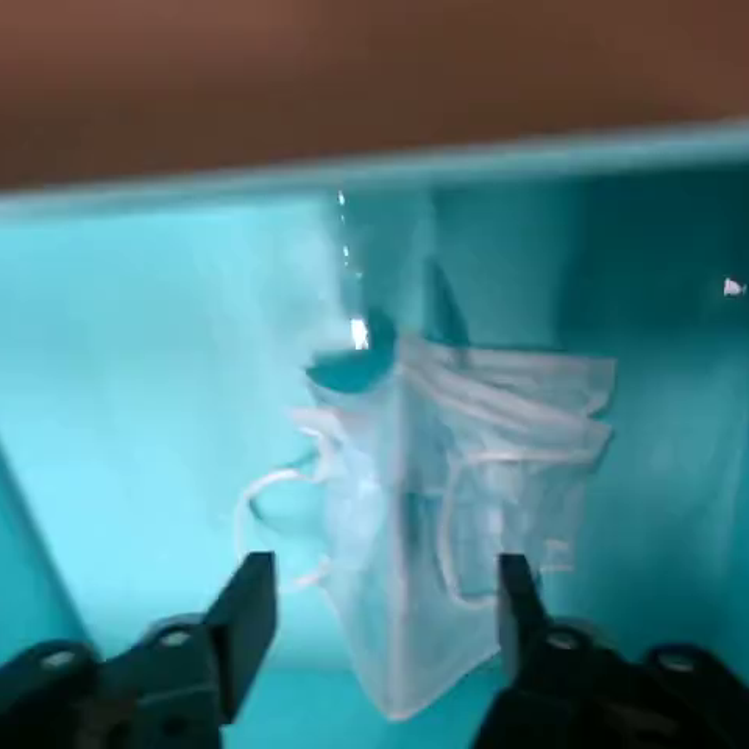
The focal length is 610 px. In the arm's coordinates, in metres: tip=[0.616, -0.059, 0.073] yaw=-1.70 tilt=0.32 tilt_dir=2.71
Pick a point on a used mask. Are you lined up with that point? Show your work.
Used mask: at (440, 498)
Spot straight below the gripper: (409, 490)
Gap right in the picture ≈ 0.009 m
Gap up in the picture ≈ -0.008 m
Picture right, in the arm's axes = (cos(yaw), sin(yaw)) = (cos(-1.70), sin(-1.70)) = (-0.129, -0.992)
Picture up, in the arm's axes = (-sin(yaw), cos(yaw)) = (0.992, -0.129)
Move = gap right × picture right + gap up × picture up = 0.009 × (-0.129, -0.992) + (-0.008) × (0.992, -0.129) = (-0.009, -0.008) m
New position = tip + move = (0.616, -0.059) + (-0.009, -0.008) = (0.607, -0.067) m
Length of the move = √((-0.009)² + (-0.008)²) = 0.012 m
Lined up (within 0.02 m)? 0.012 < 0.02, so yes
